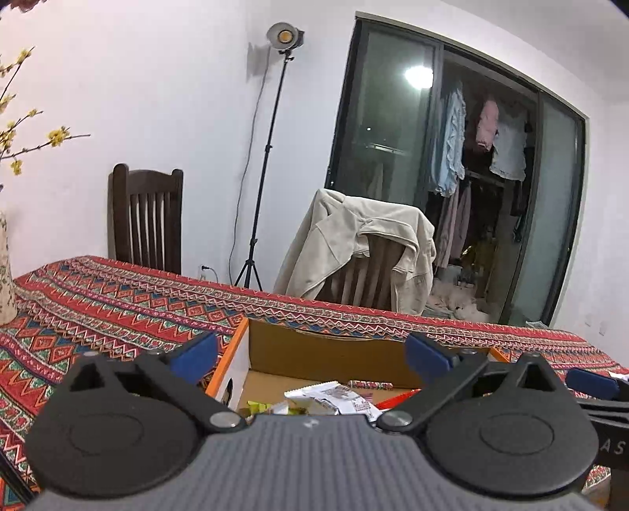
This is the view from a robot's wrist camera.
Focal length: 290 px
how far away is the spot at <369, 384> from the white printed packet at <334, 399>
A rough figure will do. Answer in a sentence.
A string stretched from the white printed packet at <334, 399> to the spot at <369, 384> would measure 11 cm.
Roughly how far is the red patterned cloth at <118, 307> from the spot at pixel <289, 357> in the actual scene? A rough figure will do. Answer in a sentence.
The spot at pixel <289, 357> lies at a distance from the red patterned cloth at <118, 307> of about 29 cm.
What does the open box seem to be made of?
Cardboard
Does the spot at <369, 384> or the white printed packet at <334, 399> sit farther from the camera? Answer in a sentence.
Comparing how far the spot at <369, 384> and the white printed packet at <334, 399> are from the camera, the farther is the spot at <369, 384>.
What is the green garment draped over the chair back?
It's cream or off-white, not green; it looks like a jacket
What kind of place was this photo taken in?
A room in a home
